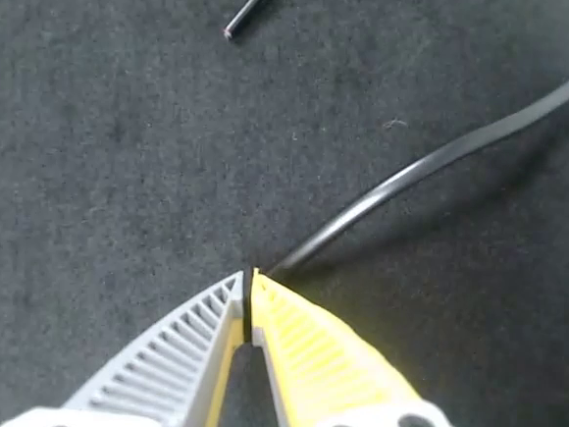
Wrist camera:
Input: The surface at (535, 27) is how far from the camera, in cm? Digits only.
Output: 14.1
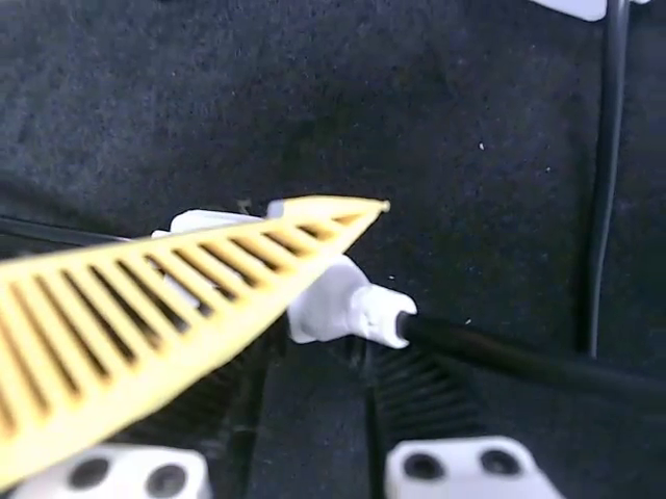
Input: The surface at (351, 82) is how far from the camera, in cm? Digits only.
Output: 14.4
